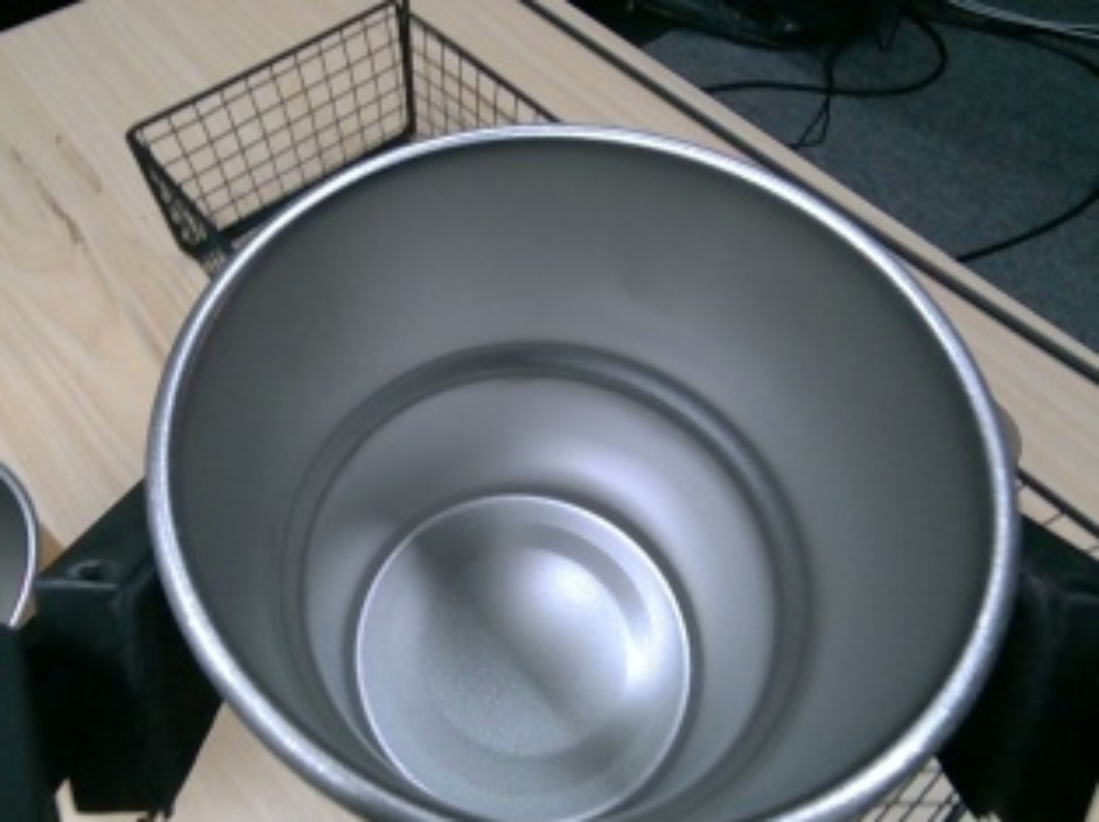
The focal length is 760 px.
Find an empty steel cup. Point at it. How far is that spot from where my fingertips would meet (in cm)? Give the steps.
Where the fingertips would meet: pixel (528, 464), depth ~ 11.2 cm
Empty steel cup: pixel (586, 491), depth ~ 12.2 cm
Ahead = object depth - fingertip depth = 12.2 - 11.2 = 1.0 cm
Right of the fingertips ~ 1.0 cm
Down from the fingertips ~ 0.5 cm
Total distance = sqrt(ahead**2 + right**2 + down**2) = sqrt(1.0**2 + 1.0**2 + 0.5**2) = 1.5 cm
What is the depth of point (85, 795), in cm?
7.2
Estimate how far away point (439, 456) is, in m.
0.118
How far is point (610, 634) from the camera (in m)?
0.116
